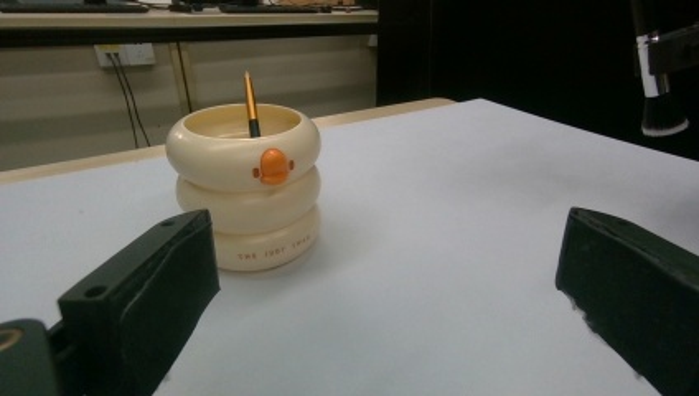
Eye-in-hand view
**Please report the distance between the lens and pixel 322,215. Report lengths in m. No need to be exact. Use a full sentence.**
In this image, the depth of pixel 322,215 is roughly 0.33 m.

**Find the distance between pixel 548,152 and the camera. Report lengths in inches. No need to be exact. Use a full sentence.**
Relative to the camera, pixel 548,152 sits at a depth of 19 in.

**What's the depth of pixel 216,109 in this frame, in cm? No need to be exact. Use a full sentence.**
From where the picture was taken, pixel 216,109 is about 27 cm away.

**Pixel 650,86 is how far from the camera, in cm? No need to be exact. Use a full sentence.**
The distance between the lens and pixel 650,86 is 26 cm.

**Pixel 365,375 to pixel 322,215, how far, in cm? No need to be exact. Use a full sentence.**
The distance from pixel 365,375 to pixel 322,215 is 16 cm.

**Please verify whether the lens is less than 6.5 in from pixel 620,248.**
Yes

